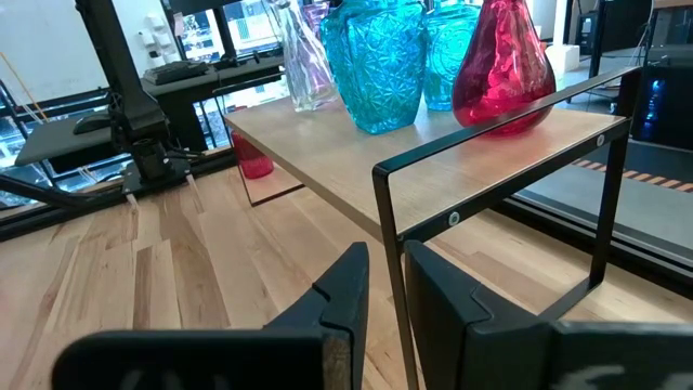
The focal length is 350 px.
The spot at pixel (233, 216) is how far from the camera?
535 mm.
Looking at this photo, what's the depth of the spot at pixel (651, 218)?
1609 mm.
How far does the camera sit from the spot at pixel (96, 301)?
401 mm.
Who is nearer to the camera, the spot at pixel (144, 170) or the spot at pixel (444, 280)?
The spot at pixel (444, 280).
